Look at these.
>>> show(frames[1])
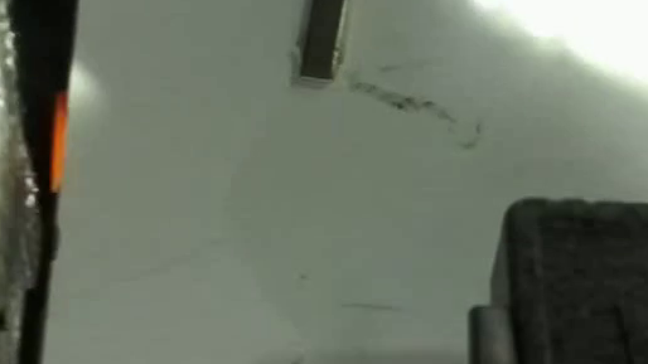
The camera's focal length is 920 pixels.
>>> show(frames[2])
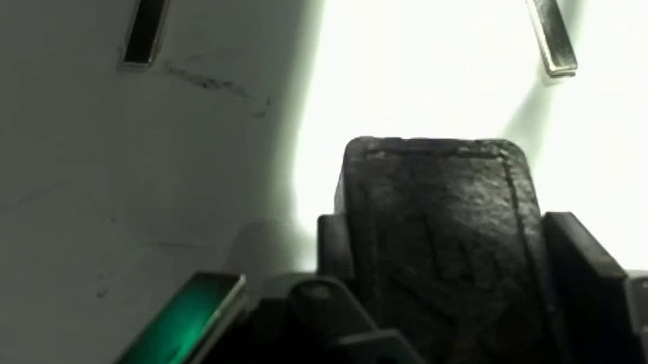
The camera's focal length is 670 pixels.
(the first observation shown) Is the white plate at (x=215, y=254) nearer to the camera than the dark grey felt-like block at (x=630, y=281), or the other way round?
The dark grey felt-like block
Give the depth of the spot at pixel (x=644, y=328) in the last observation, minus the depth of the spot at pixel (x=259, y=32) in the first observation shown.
-163 millimeters
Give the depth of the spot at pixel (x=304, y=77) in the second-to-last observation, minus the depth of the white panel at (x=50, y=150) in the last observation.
43 millimeters
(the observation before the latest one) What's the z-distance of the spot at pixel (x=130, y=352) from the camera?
256 millimeters
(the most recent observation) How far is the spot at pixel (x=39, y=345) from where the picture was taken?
195 millimeters
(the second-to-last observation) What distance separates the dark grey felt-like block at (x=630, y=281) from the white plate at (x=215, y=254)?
128 millimeters
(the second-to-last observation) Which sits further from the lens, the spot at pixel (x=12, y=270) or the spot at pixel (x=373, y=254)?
The spot at pixel (x=12, y=270)
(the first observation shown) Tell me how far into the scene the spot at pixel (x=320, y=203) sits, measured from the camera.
255 millimeters
